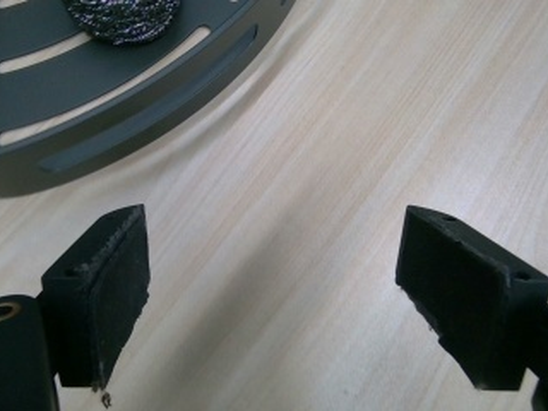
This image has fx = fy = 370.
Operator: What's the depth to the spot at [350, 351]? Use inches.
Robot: Relative to the camera, the spot at [350, 351] sits at a depth of 6.2 inches.
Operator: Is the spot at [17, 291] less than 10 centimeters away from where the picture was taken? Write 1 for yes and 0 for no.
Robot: 0
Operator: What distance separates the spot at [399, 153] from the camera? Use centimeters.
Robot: Looking through the camera, the spot at [399, 153] is about 18.4 centimeters away.
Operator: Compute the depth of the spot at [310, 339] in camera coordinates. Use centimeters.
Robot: The distance between the lens and the spot at [310, 339] is 15.7 centimeters.
